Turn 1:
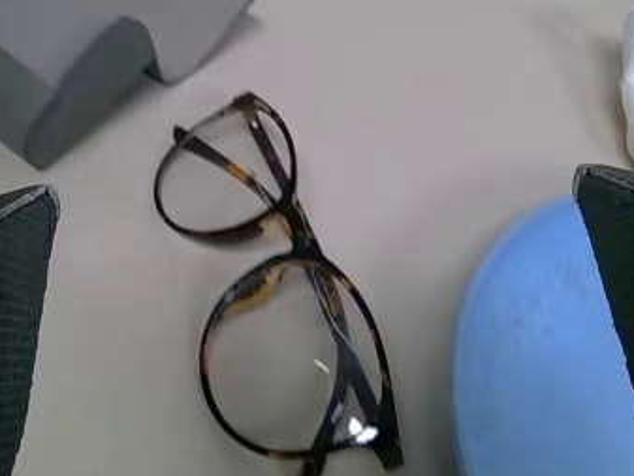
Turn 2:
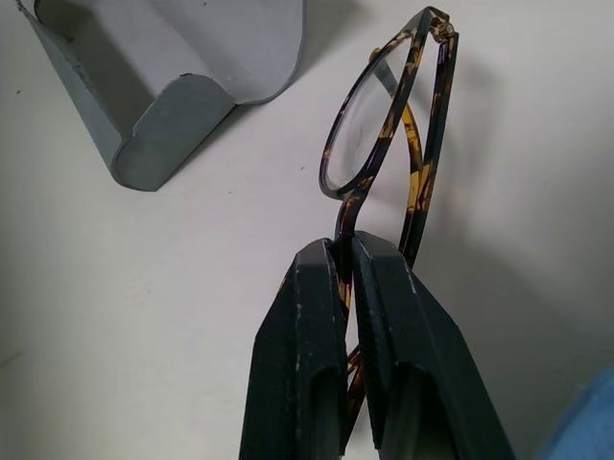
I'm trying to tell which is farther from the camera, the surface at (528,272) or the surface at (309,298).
the surface at (528,272)

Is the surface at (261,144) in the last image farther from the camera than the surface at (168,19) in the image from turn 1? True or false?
false

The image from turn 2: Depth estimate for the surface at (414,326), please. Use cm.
6.5 centimeters

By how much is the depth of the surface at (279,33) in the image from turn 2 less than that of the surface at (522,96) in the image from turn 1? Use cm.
13.2 centimeters

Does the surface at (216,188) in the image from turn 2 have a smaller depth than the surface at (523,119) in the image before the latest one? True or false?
true

